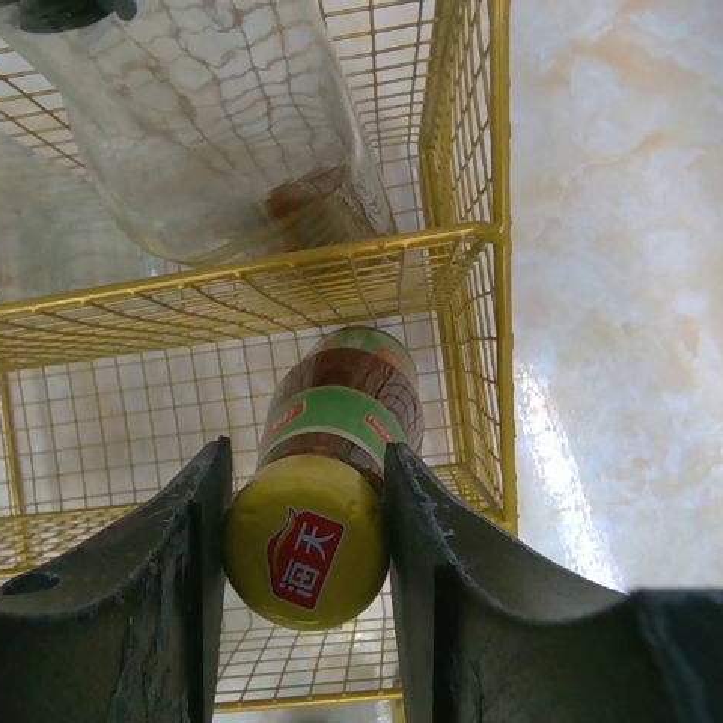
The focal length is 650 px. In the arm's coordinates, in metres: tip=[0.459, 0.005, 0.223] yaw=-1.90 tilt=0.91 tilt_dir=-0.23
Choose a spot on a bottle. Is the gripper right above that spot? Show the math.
Bottle: at (202, 83)
Where the gripper would land: (311, 455)
Gap right in the picture ≈ -0.011 m
Gap up in the picture ≈ 0.065 m
Picture right, in the arm's axes = (cos(yaw), sin(yaw)) = (cos(-1.90), sin(-1.90)) = (-0.323, -0.946)
Picture up, in the arm's axes = (-sin(yaw), cos(yaw)) = (0.946, -0.323)
Move = gap right * picture right + gap up * picture up = -0.011 * (-0.323, -0.946) + 0.065 * (0.946, -0.323) = (0.065, -0.011) m
New position = tip + move = (0.459, 0.005) + (0.065, -0.011) = (0.524, -0.006) m
Length of the move = sqrt(0.065^2 + (-0.011)^2) = 0.066 m
Lined up (within 0.02 m)? 0.066 >= 0.02, so no
